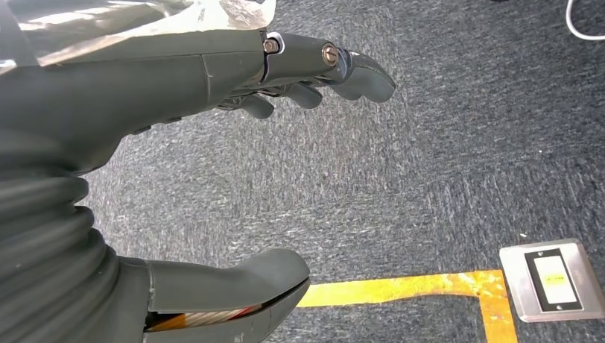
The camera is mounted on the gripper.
Q1. Who's farther from the camera here, pixel (366,156) or pixel (452,259)? Reply in plain English.
A1. Pixel (366,156) is the farther one.

Q2. what depth is pixel (229,153) at
Reply in plain English.
A2. Its depth is about 917 millimetres.

Q3. What's the distance between pixel (366,156) and pixel (296,124)? Reply in plain English.
A3. My estimate is 220 millimetres.

